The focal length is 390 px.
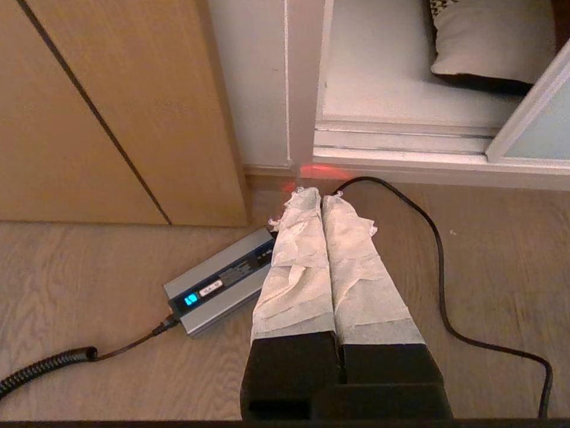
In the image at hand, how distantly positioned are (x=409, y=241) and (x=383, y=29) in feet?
1.722

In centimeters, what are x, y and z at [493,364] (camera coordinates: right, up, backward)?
(36.8, -26.7, -68.1)

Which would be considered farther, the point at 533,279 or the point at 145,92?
the point at 533,279

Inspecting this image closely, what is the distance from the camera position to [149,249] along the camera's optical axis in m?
0.779

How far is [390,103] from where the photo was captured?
2.751 ft

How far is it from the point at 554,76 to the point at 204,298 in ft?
2.184

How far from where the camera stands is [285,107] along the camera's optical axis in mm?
652

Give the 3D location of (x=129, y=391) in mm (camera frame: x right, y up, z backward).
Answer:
(-274, -311, -665)

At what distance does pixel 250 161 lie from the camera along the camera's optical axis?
0.784 metres

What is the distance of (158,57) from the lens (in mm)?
408

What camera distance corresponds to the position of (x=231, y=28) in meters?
0.510

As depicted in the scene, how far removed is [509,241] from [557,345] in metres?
0.207

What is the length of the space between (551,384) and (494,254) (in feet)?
0.796

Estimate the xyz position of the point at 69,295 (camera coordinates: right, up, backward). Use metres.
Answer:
(-0.421, -0.159, -0.739)

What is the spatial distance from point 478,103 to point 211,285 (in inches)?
26.66

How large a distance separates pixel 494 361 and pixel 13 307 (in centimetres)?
90.4

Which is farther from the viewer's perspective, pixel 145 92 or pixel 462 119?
pixel 462 119

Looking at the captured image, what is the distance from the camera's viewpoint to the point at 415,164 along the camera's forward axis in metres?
0.796

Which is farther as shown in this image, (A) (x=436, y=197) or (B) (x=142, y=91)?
(A) (x=436, y=197)

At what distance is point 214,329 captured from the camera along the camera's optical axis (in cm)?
71.0

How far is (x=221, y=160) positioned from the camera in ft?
1.887
